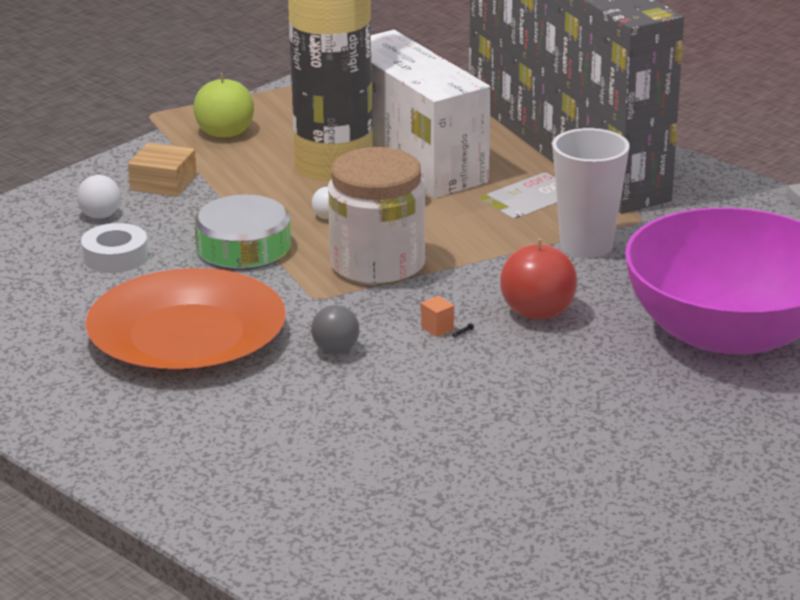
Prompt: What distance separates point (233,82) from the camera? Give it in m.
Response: 2.00

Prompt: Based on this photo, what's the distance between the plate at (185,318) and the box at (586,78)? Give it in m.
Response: 0.45

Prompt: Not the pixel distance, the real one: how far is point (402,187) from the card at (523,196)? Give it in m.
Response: 0.22

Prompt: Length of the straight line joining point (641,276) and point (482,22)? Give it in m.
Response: 0.44

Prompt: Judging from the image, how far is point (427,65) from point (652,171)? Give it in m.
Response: 0.24

